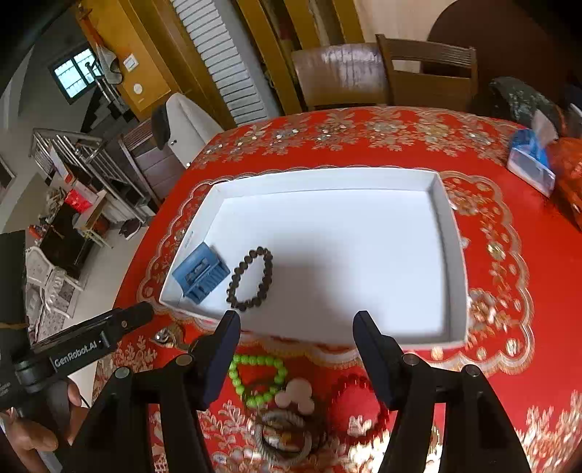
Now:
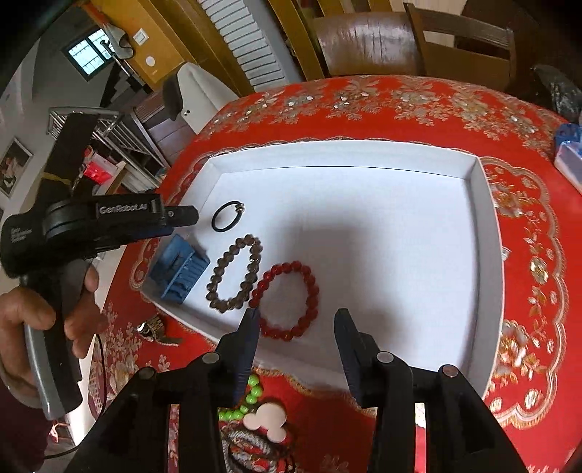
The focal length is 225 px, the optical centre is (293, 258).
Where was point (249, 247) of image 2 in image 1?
[262, 256]
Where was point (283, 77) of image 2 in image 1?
[262, 108]
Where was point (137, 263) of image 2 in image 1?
[145, 281]
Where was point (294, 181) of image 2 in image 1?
[292, 203]
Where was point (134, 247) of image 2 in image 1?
[138, 266]
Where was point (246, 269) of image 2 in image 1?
[262, 273]
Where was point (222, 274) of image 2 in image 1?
[239, 280]
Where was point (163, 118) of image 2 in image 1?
[150, 147]
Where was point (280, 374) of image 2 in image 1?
[301, 353]
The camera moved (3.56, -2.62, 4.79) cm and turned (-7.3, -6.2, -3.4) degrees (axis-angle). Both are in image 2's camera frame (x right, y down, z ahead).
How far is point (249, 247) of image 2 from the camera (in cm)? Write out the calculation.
In image 1: (262, 256)
Lens distortion: small
Without the rotation = (262, 256) rotated by (7.3, 6.2, 3.4) degrees = (287, 226)
Disparity in x = 287 - 249 = 38 px
Pixels from centre = 287 - 293 = -6 px
Depth = (focal length * move right - pixels from centre * move ahead) / disparity = (225 * 3.56 - (-6) * 4.79) / 38 = (801 - (-28.74)) / 38 = 829.74 / 38 = 21.8 cm
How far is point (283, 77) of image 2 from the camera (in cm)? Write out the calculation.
In image 1: (262, 108)
Lens distortion: too large to triangulate
Estimated depth ≈ 75.8 cm
